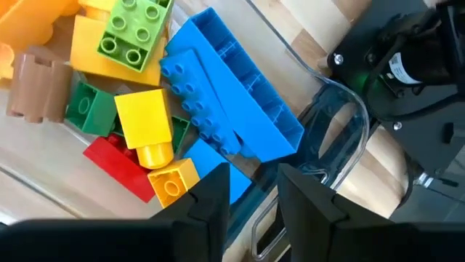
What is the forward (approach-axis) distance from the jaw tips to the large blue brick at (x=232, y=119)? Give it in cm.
The large blue brick at (x=232, y=119) lies ahead of the gripper tips, along the gripper axis, by 8.6cm.
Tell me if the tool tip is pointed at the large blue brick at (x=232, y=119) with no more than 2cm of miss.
Yes
